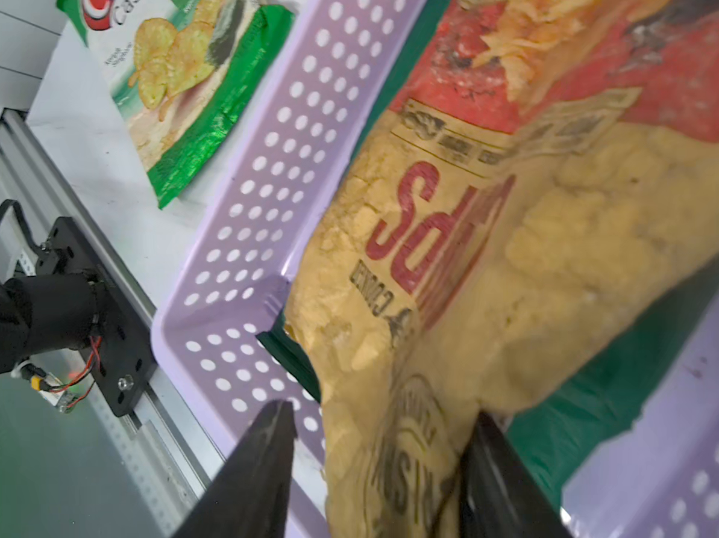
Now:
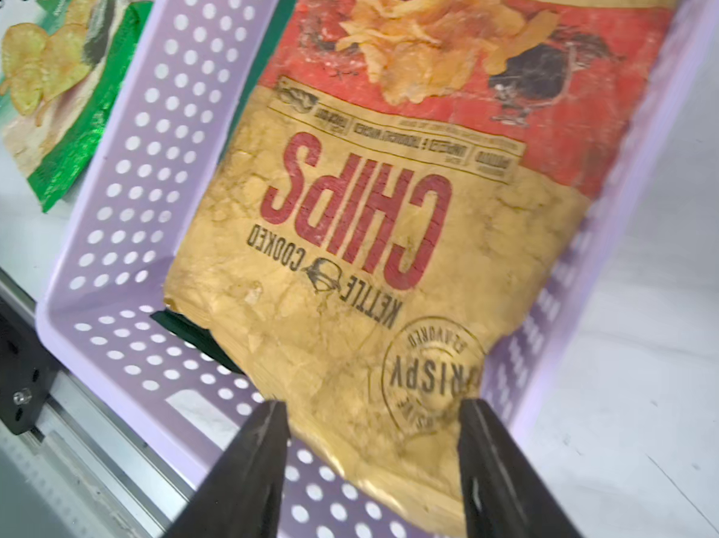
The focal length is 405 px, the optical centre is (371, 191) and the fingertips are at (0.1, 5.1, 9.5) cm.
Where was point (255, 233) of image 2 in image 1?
[357, 268]
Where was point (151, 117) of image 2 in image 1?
[280, 136]
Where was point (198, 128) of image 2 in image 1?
[321, 148]
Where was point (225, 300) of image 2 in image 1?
[319, 337]
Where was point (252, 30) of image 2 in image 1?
[387, 46]
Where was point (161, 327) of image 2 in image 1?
[263, 350]
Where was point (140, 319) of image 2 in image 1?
[244, 340]
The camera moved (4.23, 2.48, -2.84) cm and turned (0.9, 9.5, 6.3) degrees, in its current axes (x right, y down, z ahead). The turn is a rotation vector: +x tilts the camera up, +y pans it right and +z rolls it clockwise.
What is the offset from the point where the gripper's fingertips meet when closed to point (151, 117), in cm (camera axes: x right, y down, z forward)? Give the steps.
In image 1: (280, 136)
Lens distortion: small
Without the rotation = (280, 136) rotated by (-0.9, -9.5, -6.3) degrees = (201, 154)
Disparity in x = 201 - 151 = 50 px
Pixels from centre = 201 - 371 = -170 px
Depth = (focal length * move right - pixels from centre * move ahead) / disparity = (405 * 4.23 - (-170) * (-2.84)) / 50 = (1713.15 - 482.8) / 50 = 1230.35 / 50 = 24.6 cm
Right of the camera: about -13.4 cm
Down from the camera: about -4.2 cm
From the fingertips = (right, down, depth) - fingertips = (-13.4, -4.2, 24.6) - (0.1, 5.1, 9.5) = (-13.5, -9.3, 15.1) cm
Between the fingers? no
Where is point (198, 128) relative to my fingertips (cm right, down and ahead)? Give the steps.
In image 1: (321, 148)
Lens distortion: small
Without the rotation = (321, 148) rotated by (-0.9, -9.5, -6.3) degrees = (247, 163)
Disparity in x = 247 - 198 = 49 px
Pixels from centre = 247 - 371 = -124 px
Depth = (focal length * move right - pixels from centre * move ahead) / disparity = (405 * 4.23 - (-124) * (-2.84)) / 49 = (1713.15 - 352.16) / 49 = 1360.99 / 49 = 27.8 cm
Right of the camera: about -11.9 cm
Down from the camera: about -4.0 cm
From the fingertips = (right, down, depth) - fingertips = (-11.9, -4.0, 27.8) - (0.1, 5.1, 9.5) = (-12.0, -9.1, 18.3) cm
Between the fingers? no
